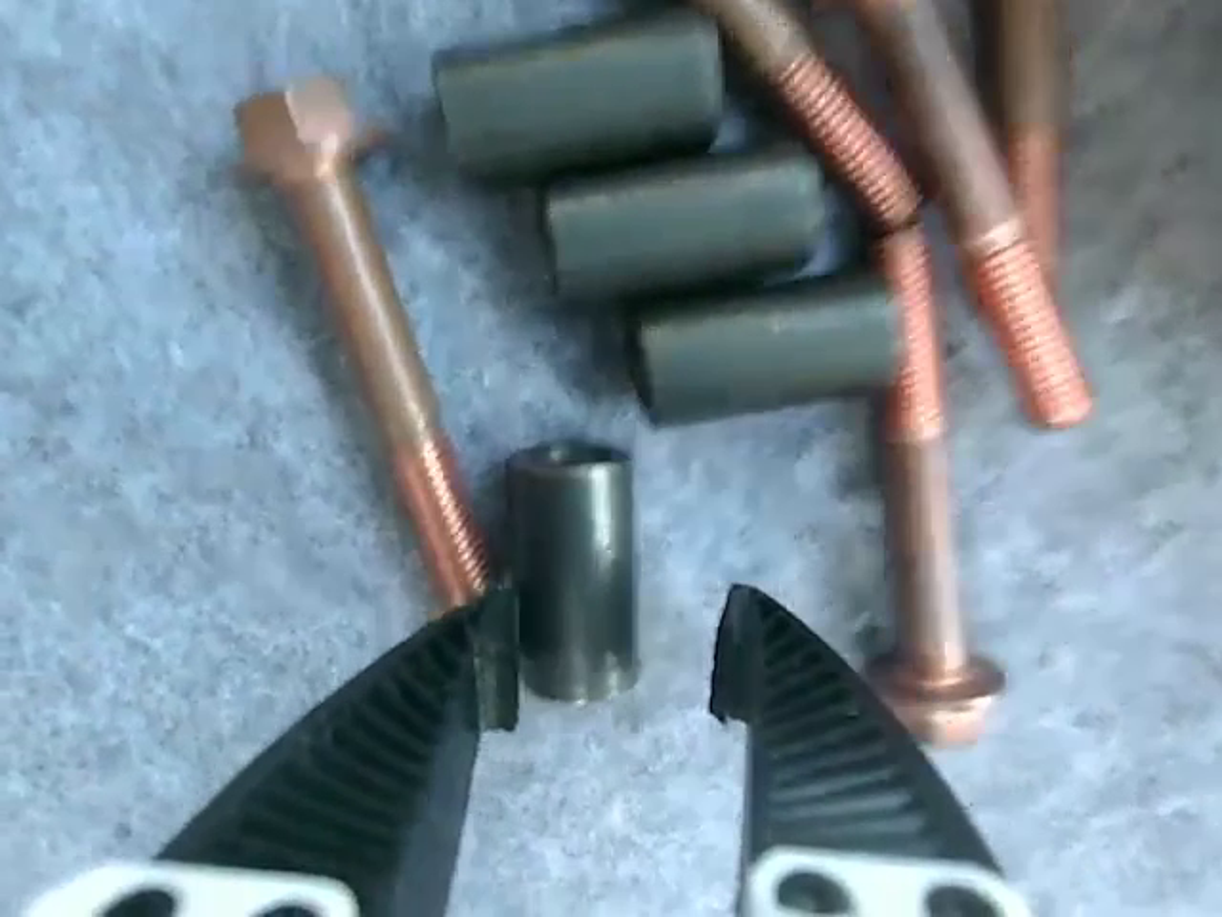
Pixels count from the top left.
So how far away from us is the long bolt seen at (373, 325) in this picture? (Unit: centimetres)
11.0cm or so.
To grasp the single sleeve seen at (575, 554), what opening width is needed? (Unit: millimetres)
20mm
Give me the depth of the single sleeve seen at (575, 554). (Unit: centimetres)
11.7cm, roughly.
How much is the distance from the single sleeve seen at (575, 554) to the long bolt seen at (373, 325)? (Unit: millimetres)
roughly 40mm
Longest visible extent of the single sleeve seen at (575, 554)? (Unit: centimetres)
Approximately 3.6cm.
